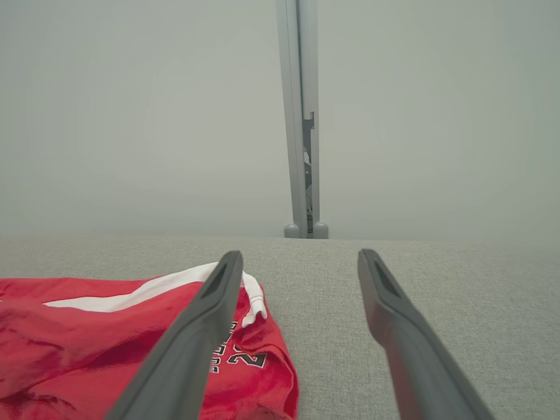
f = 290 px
### Say whether pixel (x=158, y=185) is located less than 1.7 m from the camera that shot this. Write 1 for yes and 0 for no.
1

### Say whether pixel (x=53, y=112) is located less than 0.37 m from the camera that shot this. Write 1 for yes and 0 for no.
0

### Say whether pixel (x=2, y=130) is located less than 1.2 m from the camera that shot this. Write 1 for yes and 0 for no.
1

